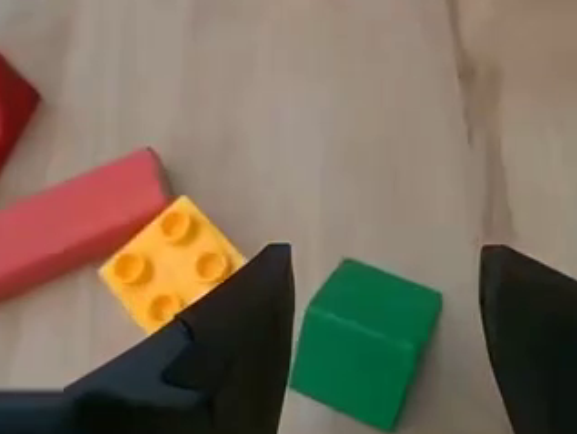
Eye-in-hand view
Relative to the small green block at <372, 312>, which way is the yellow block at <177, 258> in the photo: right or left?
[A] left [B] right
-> [A]
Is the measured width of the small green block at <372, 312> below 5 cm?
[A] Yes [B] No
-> [A]
